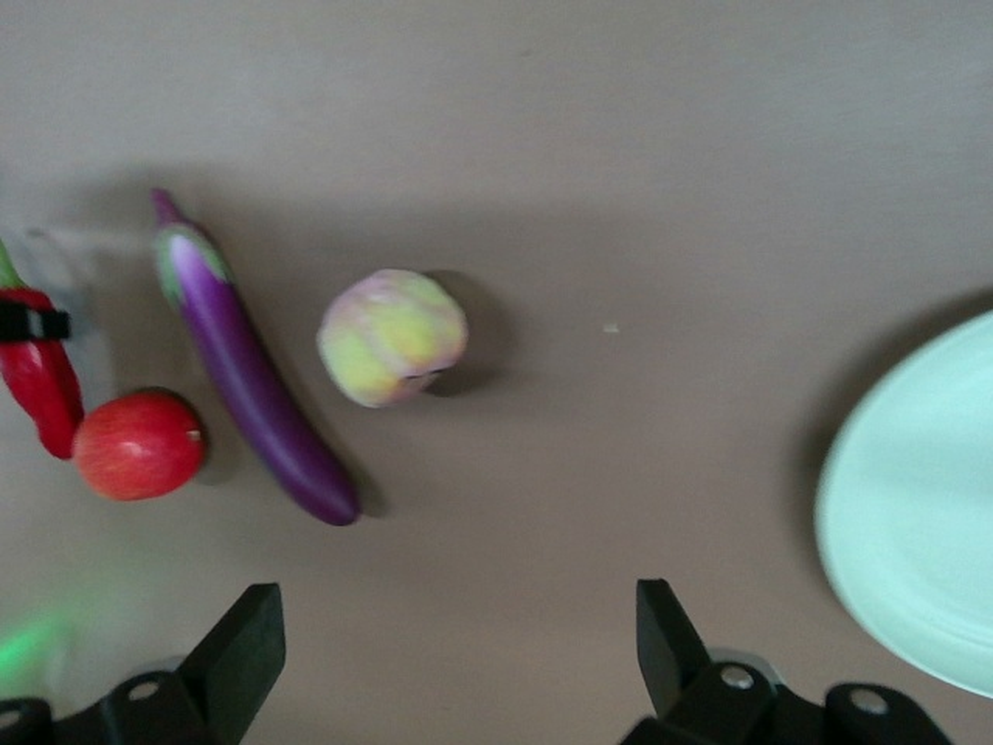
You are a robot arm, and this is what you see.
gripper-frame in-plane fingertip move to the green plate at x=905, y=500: Right: 0.224 m; down: 0.023 m
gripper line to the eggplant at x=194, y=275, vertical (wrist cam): Up: 0.096 m
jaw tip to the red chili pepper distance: 0.395 m
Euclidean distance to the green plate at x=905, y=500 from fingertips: 0.267 m
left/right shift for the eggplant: Left: 0.173 m
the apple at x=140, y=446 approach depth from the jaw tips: 0.233 m
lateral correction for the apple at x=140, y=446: Left
